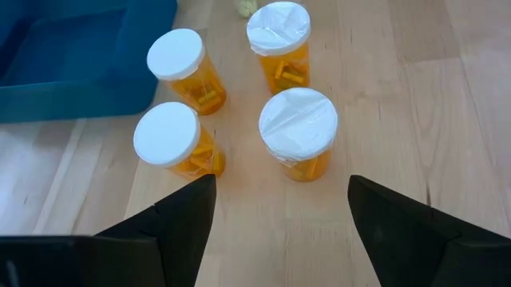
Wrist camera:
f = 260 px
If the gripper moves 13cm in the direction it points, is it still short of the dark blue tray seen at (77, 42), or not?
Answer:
yep
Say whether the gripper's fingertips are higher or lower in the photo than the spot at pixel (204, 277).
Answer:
The gripper's fingertips are higher in the photo.
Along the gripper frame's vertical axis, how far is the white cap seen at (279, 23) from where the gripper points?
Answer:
Move 7.5cm up.
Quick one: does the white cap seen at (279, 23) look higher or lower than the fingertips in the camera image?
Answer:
In the camera image, the white cap seen at (279, 23) appears higher than the fingertips.
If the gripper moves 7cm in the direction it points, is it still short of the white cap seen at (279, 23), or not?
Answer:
yep
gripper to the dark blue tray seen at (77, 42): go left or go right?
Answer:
That's left.
